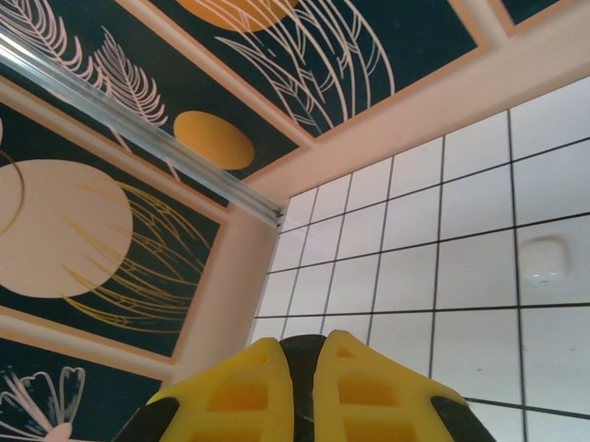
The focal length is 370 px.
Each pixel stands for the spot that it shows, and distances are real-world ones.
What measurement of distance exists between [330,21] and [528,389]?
488 mm

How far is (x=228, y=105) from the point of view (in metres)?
0.666

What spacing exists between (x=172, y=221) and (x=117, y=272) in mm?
155

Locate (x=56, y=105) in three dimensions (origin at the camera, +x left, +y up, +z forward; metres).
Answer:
(0.450, 0.226, 0.681)

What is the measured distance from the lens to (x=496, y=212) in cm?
46.4

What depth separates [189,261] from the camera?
0.786 metres

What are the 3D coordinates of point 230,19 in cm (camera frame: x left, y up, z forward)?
(9.2, 29.3, 51.6)

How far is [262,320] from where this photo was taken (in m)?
0.738

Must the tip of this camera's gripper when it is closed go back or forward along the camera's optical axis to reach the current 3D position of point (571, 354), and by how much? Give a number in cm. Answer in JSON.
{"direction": "forward", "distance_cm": 24.6}

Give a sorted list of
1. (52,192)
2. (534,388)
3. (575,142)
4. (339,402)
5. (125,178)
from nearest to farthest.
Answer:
(339,402) < (534,388) < (575,142) < (52,192) < (125,178)

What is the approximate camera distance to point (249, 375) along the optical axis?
7.1 centimetres

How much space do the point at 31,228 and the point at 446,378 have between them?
0.675 meters

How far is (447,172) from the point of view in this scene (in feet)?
1.824

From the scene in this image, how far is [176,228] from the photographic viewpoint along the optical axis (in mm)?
783

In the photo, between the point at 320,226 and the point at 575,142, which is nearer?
the point at 575,142

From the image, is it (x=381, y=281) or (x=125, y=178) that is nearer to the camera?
(x=381, y=281)

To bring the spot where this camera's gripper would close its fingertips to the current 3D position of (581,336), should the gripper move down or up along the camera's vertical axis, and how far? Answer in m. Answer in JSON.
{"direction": "down", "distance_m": 0.071}

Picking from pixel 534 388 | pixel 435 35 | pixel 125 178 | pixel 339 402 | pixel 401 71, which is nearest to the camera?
pixel 339 402

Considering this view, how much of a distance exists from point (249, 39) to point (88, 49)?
0.303 meters

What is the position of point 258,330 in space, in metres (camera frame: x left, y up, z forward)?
(0.073, -0.212, 0.731)

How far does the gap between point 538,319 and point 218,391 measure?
410mm

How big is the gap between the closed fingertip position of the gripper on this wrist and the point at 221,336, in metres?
0.744

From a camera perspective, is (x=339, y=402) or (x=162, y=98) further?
(x=162, y=98)

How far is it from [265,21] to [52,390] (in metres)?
0.659

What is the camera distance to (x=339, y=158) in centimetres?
72.4

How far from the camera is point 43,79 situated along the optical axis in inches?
26.19

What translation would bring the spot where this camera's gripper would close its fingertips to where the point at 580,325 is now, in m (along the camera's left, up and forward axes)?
(-0.271, -0.062, 0.251)
